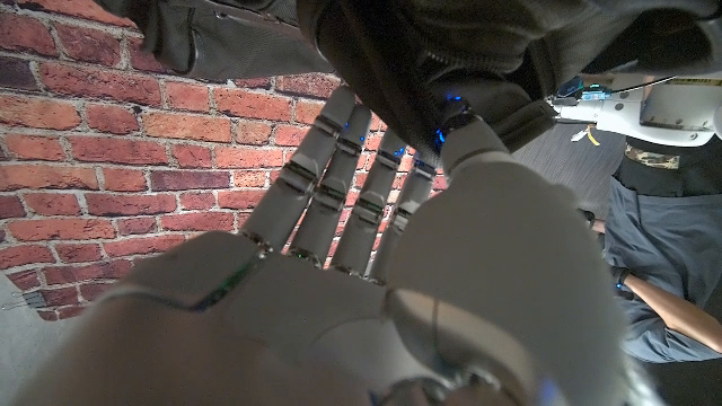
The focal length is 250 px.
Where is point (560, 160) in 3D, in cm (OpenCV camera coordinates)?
(136.3, -33.2, 175.5)

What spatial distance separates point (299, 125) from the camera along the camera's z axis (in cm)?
73.8

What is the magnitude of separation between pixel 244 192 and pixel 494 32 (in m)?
0.81

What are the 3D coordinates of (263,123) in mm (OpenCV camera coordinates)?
(-285, -228, 699)

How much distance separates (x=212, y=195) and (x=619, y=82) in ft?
2.90

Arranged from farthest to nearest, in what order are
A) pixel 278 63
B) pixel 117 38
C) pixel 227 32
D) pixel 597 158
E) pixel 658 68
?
pixel 597 158, pixel 117 38, pixel 278 63, pixel 227 32, pixel 658 68

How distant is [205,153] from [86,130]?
0.759 ft

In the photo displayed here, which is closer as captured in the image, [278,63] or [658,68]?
[658,68]

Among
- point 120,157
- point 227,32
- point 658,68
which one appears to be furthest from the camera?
point 120,157

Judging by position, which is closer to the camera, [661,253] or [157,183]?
[157,183]

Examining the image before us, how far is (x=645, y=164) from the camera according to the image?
78.5 cm

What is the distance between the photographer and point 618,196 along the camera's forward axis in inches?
34.52

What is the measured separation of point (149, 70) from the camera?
56.2cm

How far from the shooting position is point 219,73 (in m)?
0.29

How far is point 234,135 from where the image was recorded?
684 millimetres

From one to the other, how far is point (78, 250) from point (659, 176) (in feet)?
5.58

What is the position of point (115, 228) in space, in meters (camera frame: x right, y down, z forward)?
(-0.686, 0.042, 0.687)

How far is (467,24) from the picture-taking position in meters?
0.08

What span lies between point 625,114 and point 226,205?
893mm

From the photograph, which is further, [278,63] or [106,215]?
[106,215]

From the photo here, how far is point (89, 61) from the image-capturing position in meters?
0.52

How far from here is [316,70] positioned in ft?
1.44

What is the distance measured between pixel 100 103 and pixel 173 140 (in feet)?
0.46
